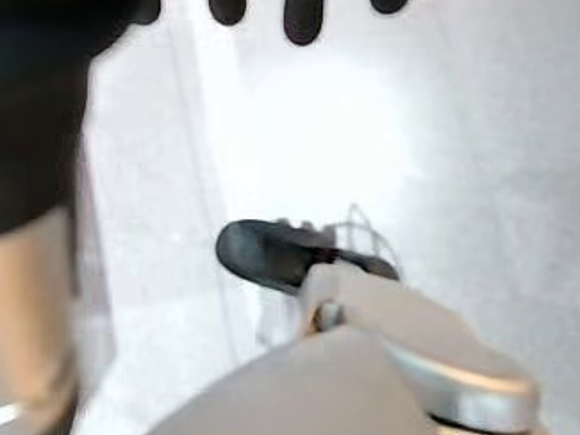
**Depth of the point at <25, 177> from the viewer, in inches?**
2.7 inches

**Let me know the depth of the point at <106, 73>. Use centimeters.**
60.7 centimeters

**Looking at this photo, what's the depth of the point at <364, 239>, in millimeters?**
608 millimeters

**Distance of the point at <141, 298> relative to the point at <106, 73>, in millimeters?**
254 millimeters

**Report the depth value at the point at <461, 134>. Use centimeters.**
61.3 centimeters

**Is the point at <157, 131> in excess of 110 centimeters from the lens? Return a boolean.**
false

